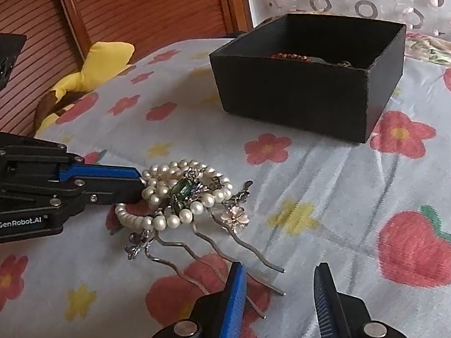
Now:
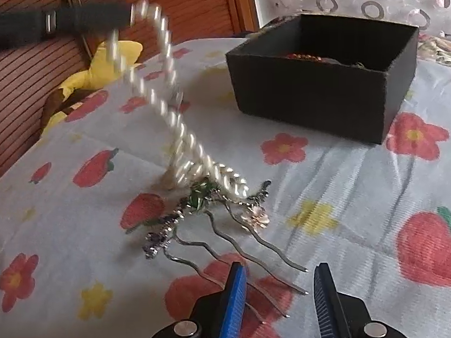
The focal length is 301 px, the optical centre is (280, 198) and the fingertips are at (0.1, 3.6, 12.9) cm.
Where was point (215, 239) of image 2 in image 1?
[195, 239]
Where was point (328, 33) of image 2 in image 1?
[315, 32]
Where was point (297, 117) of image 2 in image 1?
[281, 117]
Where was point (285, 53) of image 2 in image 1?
[270, 52]
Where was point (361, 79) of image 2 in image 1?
[343, 77]
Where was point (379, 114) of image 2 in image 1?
[362, 112]
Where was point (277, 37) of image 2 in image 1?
[263, 36]
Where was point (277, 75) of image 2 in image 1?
[259, 75]
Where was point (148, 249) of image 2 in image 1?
[130, 250]
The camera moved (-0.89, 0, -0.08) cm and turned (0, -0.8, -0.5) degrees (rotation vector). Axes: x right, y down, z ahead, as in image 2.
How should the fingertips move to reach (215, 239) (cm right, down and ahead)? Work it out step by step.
In image 1: (195, 239)
Lens distortion: too large to triangulate
Depth ≈ 16.8 cm
Right of the camera = (x - centre x) · depth / focal length = (215 - 280) · 16.8 / 301 = -3.6 cm
Down from the camera = (y - centre y) · depth / focal length = (239 - 198) · 16.8 / 301 = 2.3 cm
Offset = (right, down, depth) - fingertips = (-3.6, 2.3, 16.8) - (0.1, 3.6, 12.9) = (-3.7, -1.3, 3.9) cm
Is that point where the fingertips would close? no
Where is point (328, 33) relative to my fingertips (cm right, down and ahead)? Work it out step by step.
In image 1: (315, 32)
Lens distortion: too large to triangulate
Depth ≈ 27.1 cm
Right of the camera ≈ 5.0 cm
Down from the camera ≈ -16.9 cm
Offset = (right, down, depth) - fingertips = (5.0, -16.9, 27.1) - (0.1, 3.6, 12.9) = (4.9, -20.5, 14.2) cm
Is that point where the fingertips would close? no
